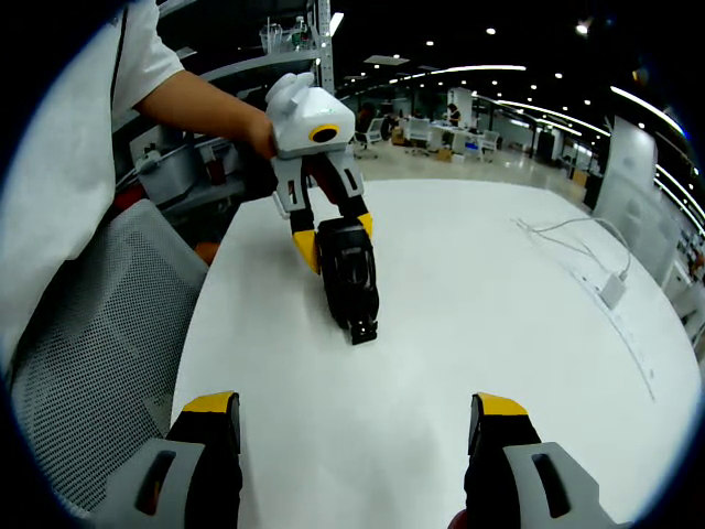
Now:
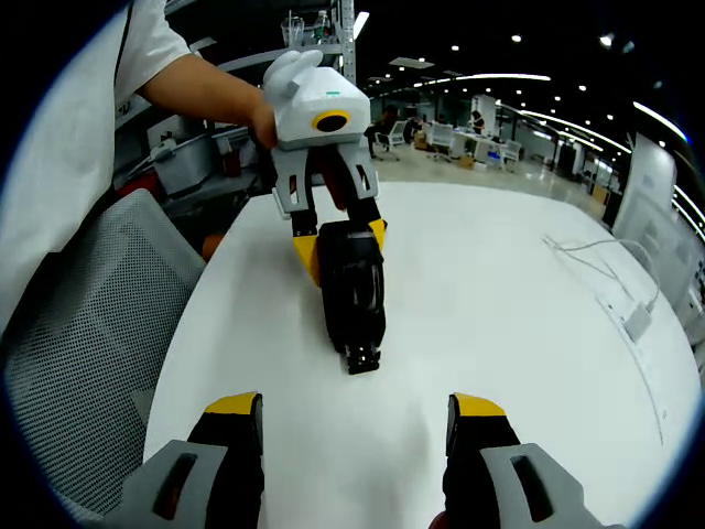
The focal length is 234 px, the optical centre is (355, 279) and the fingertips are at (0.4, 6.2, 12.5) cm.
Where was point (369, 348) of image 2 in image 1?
[367, 321]
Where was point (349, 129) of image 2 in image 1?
[339, 139]
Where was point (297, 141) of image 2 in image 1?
[295, 151]
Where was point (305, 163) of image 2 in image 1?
[300, 169]
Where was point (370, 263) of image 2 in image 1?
[363, 250]
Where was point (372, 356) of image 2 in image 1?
[371, 327]
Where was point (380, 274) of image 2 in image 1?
[372, 259]
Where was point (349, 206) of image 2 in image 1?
[340, 204]
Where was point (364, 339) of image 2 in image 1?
[362, 313]
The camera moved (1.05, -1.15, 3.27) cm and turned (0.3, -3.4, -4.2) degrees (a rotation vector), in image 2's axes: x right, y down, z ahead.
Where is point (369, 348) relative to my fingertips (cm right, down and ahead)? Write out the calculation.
Match in image 1: (367, 321)
Lens distortion: too large to triangulate
Estimated depth: about 17.1 cm
Right of the camera: about 1.1 cm
Down from the camera: about 5.2 cm
From the fingertips = (right, down, depth) - fingertips = (1.1, 5.2, 17.1) - (0.4, 6.2, 12.5) = (0.7, -1.0, 4.6) cm
Between the fingers? no
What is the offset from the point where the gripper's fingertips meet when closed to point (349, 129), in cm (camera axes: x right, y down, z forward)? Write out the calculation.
Match in image 1: (339, 139)
Lens distortion: significant, but it mostly cancels in the depth
With the camera's turn undone = (339, 139) rotated by (-0.3, 3.4, 4.2) degrees = (363, 141)
Parallax in x = 363 - 349 = 14 px
Pixels from centre = 363 - 355 = 8 px
Depth = (focal length * move right - pixels from centre * move ahead) / parallax = (234 * 1.05 - 8 * 3.27) / 14 = (245.7 - 26.16) / 14 = 219.54 / 14 = 15.7 cm
Right of the camera: about -0.5 cm
Down from the camera: about -11.9 cm
From the fingertips = (right, down, depth) - fingertips = (-0.5, -11.9, 15.7) - (0.4, 6.2, 12.5) = (-0.9, -18.1, 3.2) cm
Between the fingers? no
